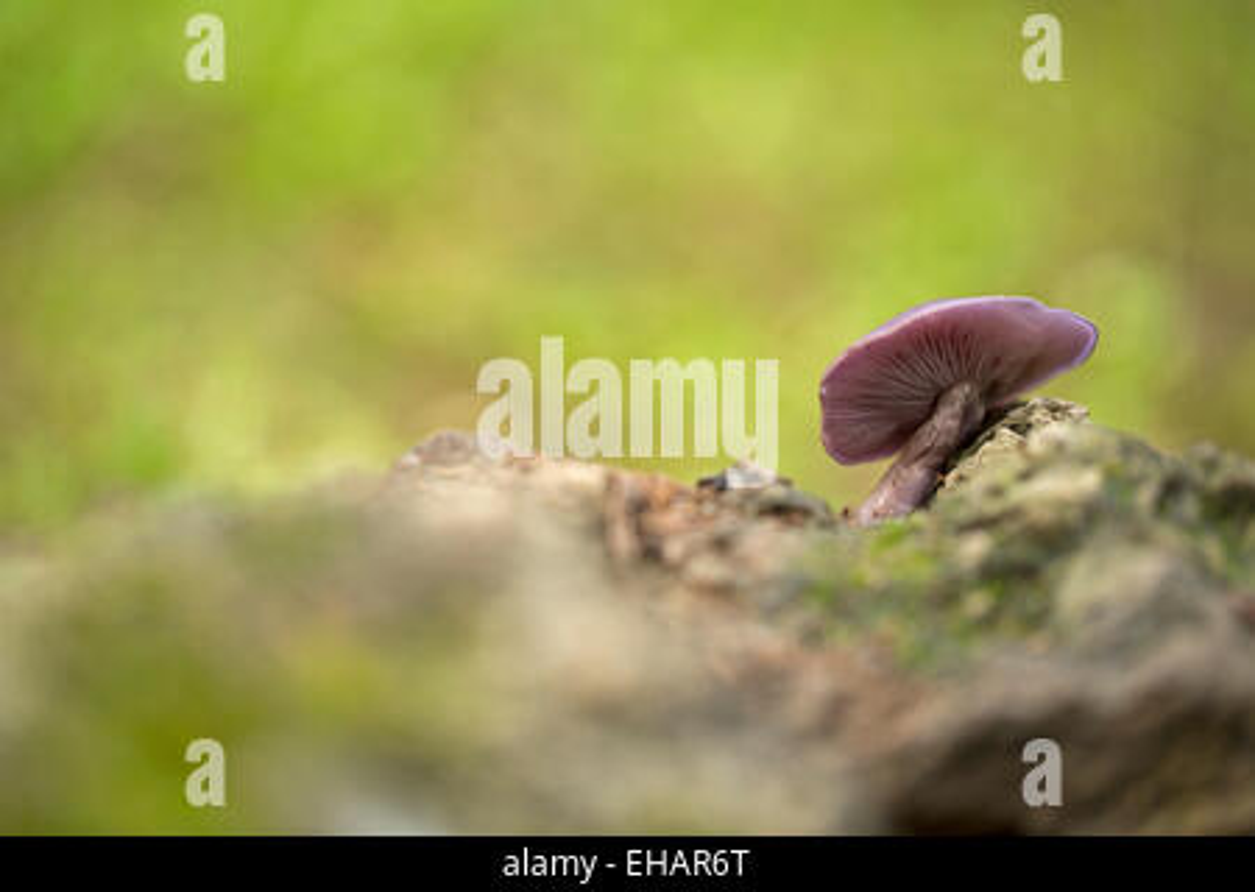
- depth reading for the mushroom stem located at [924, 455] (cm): 28.6
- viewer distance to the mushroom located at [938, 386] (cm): 29.1
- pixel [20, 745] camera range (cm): 20.0
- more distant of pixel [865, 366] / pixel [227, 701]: pixel [865, 366]
